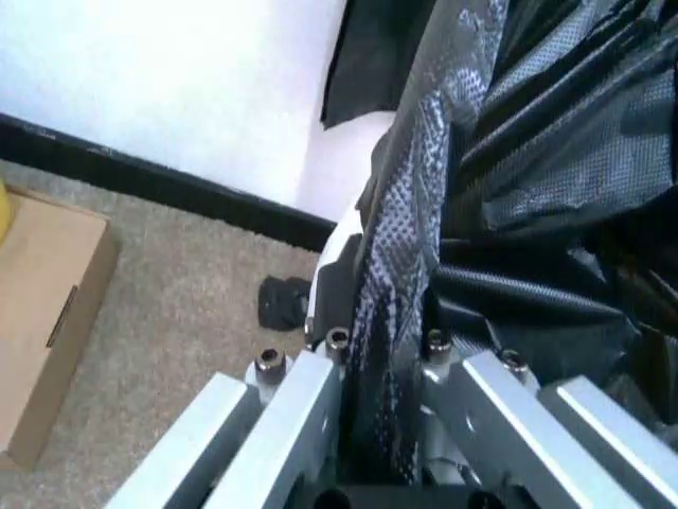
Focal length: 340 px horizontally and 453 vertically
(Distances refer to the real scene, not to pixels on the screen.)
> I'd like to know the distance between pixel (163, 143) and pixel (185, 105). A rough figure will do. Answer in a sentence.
The segment joining pixel (163, 143) and pixel (185, 105) has a length of 0.06 m.
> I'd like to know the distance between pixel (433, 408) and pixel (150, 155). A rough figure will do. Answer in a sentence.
The segment joining pixel (433, 408) and pixel (150, 155) has a length of 0.45 m.
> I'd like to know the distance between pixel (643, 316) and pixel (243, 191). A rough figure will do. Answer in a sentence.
The segment joining pixel (643, 316) and pixel (243, 191) has a length of 0.42 m.
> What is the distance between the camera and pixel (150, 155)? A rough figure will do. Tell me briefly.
The camera sees pixel (150, 155) at a depth of 0.43 m.
